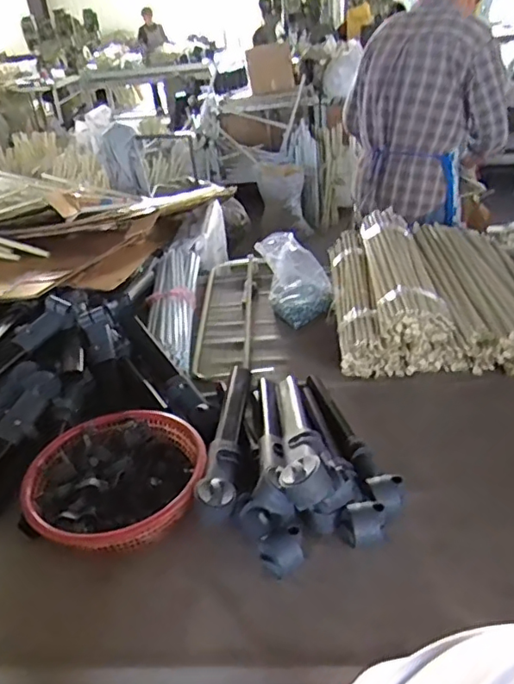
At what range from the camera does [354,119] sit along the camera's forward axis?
2.22m

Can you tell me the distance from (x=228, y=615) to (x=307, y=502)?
0.644 ft

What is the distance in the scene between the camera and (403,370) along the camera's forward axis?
1271 millimetres

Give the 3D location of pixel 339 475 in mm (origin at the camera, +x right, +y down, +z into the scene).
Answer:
(129, 208, 856)

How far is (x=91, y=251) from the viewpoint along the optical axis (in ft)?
5.84

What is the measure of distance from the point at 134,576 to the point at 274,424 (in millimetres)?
350

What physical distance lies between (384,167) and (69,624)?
1.72 metres

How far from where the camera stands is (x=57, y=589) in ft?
2.84

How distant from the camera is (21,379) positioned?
1163 mm

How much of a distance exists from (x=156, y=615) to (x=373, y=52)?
6.474 feet

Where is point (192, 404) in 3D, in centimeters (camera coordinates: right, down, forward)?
(-13.5, 13.1, 114.9)

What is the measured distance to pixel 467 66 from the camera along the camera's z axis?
177.2 centimetres

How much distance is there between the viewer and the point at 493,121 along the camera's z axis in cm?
188.0

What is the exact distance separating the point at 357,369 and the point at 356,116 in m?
1.32

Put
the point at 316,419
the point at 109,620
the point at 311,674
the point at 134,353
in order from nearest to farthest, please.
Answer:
the point at 311,674, the point at 109,620, the point at 316,419, the point at 134,353

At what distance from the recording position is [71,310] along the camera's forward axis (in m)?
1.29

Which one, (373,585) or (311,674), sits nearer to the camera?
(311,674)

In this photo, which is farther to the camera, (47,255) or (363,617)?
(47,255)

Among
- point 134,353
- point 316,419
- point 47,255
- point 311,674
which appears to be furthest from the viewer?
point 47,255

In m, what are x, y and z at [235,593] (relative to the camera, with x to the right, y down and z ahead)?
(-0.033, 0.372, 0.810)

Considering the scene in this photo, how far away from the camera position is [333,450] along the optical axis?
3.278ft

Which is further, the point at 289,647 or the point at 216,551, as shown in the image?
the point at 216,551

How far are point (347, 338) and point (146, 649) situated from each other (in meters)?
0.78
